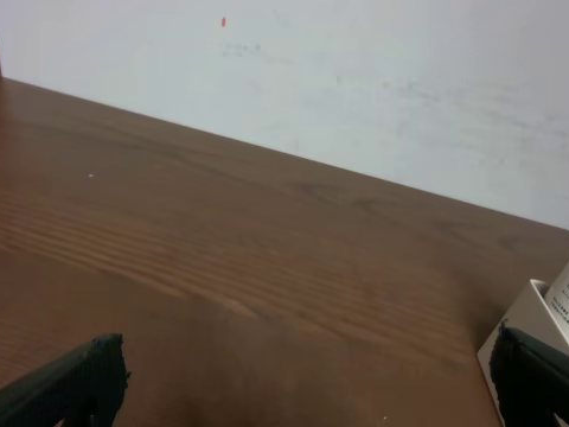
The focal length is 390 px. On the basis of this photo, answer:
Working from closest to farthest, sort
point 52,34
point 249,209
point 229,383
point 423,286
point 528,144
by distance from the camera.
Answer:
1. point 229,383
2. point 423,286
3. point 249,209
4. point 528,144
5. point 52,34

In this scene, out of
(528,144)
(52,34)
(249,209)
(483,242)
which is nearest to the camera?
(249,209)

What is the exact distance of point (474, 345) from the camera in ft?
1.134

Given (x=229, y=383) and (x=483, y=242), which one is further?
(x=483, y=242)

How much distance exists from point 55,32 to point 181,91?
20.8cm

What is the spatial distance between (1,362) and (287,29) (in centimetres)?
48.4

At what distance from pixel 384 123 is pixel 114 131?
0.395 m

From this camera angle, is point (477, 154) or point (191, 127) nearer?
point (477, 154)

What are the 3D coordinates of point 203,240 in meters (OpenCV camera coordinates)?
(-0.083, 0.027, 0.400)

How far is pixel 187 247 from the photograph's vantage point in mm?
386

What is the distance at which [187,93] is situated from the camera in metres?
0.604

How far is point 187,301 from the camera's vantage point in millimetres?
326

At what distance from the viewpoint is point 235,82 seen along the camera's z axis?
0.581 metres

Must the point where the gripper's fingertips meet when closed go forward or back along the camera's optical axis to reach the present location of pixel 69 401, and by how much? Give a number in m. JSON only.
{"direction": "back", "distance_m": 0.020}

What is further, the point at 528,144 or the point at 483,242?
the point at 528,144

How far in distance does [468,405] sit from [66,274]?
341 mm

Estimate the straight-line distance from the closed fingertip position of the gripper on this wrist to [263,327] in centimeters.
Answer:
23.2

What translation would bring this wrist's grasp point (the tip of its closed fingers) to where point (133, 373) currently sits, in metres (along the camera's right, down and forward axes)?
(-0.105, 0.074, 0.168)

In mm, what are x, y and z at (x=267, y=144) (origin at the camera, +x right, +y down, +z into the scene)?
(-27, -111, 622)

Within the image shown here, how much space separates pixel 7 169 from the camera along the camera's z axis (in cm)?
43.6

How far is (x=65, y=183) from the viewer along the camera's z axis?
17.10 inches

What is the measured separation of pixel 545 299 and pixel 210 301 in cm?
25.7

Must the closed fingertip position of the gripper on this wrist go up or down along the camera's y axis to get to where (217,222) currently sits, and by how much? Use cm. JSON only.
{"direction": "up", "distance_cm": 2.4}

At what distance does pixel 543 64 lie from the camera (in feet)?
1.613

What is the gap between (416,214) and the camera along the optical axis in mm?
543

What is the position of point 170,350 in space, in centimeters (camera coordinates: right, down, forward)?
(-8.3, 10.0, 28.4)

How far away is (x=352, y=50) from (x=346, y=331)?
0.385 m
